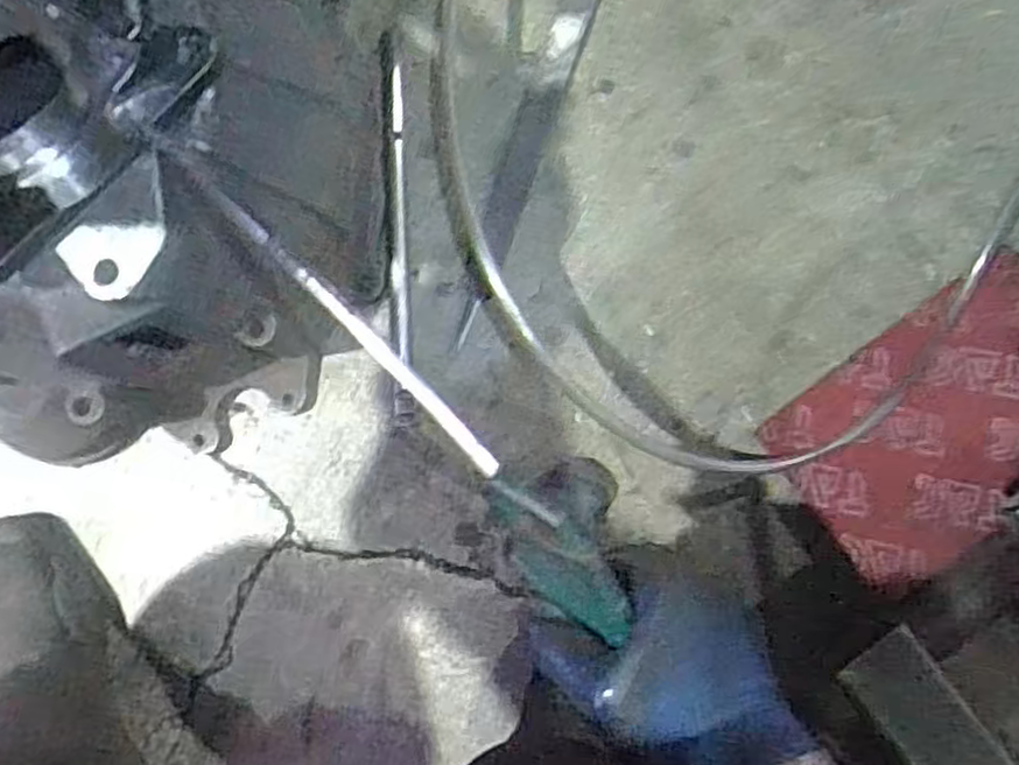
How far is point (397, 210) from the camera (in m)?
0.59
